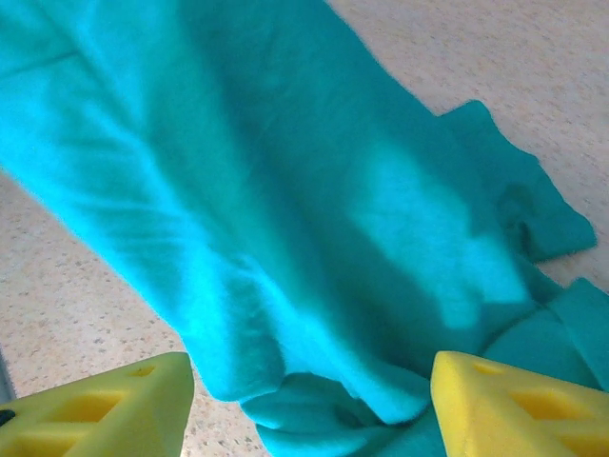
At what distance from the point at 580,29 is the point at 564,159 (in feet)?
0.526

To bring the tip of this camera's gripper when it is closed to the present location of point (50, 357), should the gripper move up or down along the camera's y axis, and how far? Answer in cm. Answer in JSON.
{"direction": "down", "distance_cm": 6.5}

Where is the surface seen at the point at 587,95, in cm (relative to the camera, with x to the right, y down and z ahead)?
(22.8, -11.1, 29.9)

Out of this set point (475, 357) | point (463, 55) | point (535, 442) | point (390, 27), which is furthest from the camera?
point (390, 27)

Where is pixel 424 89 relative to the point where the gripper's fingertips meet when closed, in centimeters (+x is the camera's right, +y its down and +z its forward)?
(11.0, -16.9, 25.5)

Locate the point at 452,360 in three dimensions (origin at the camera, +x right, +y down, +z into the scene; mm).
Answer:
(33, 29, 83)

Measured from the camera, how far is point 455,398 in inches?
3.14

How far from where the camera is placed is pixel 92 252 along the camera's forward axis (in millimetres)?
341

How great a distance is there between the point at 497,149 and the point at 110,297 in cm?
33.1

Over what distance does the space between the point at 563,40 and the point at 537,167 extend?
165 mm

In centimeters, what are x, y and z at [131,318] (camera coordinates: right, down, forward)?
(-13.8, 6.8, 29.3)

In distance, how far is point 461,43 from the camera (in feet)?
1.211

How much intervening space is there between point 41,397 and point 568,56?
0.424 m

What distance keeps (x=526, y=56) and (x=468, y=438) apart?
37.3 cm

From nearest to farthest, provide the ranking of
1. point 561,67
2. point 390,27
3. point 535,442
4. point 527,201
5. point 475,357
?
point 535,442
point 475,357
point 527,201
point 561,67
point 390,27

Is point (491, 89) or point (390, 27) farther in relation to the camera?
point (390, 27)

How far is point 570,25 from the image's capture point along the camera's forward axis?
1.133 feet

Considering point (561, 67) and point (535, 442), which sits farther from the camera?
point (561, 67)

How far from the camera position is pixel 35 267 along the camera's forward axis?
350 millimetres

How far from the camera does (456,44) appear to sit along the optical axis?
0.371 meters

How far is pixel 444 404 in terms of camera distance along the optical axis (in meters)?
0.086

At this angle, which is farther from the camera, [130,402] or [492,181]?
[492,181]

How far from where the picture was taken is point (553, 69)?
0.322 m

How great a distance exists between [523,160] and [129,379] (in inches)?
11.24

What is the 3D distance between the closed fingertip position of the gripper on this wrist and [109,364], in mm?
244

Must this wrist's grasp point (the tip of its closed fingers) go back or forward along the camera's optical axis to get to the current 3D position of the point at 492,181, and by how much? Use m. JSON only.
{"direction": "forward", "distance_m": 0.170}

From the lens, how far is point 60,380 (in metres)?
0.279
